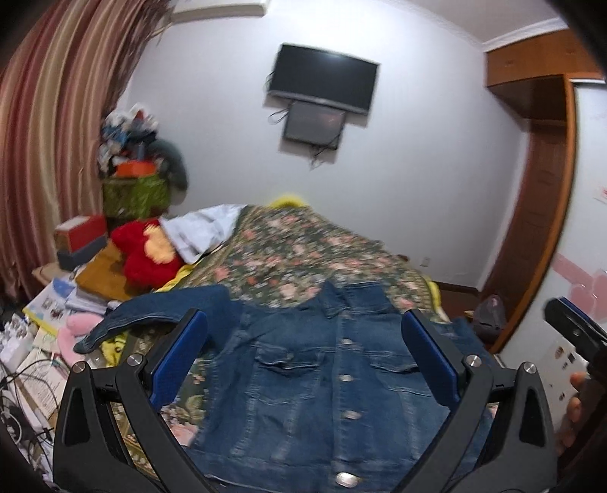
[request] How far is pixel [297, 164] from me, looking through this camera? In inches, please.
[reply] Close to 64.9 inches.
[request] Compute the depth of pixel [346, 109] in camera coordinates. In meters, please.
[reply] It's roughly 1.431 meters from the lens.
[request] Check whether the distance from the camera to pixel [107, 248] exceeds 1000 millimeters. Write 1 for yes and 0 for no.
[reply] 0
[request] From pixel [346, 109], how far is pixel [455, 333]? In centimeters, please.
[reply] 153.2 centimeters or so.
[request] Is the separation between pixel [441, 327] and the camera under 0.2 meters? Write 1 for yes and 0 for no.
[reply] 0
